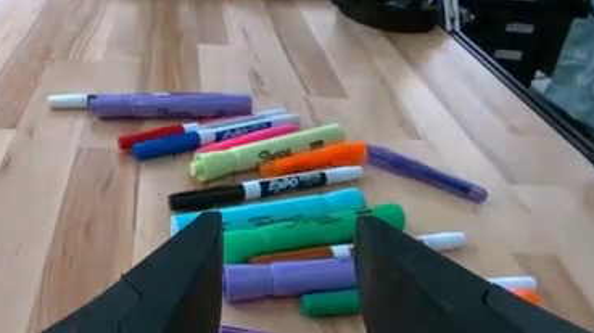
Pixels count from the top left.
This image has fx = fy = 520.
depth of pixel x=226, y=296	262mm
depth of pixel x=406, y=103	492mm
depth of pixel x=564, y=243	357mm
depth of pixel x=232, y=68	495mm
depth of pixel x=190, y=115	407mm
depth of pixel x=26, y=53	450mm
